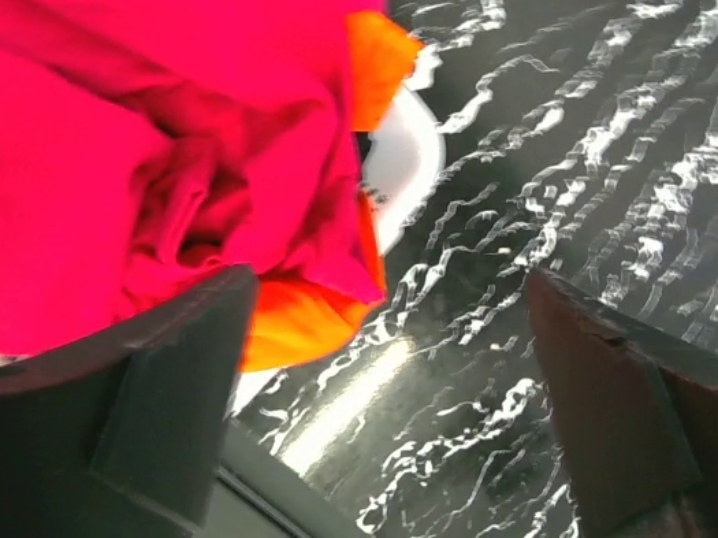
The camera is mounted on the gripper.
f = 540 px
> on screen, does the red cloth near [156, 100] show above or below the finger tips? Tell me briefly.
In the shot, the red cloth near [156, 100] is above the finger tips.
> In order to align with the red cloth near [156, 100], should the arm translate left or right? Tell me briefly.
The red cloth near [156, 100] is positioned to the gripper's left.
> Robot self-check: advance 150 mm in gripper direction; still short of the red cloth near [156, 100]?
No
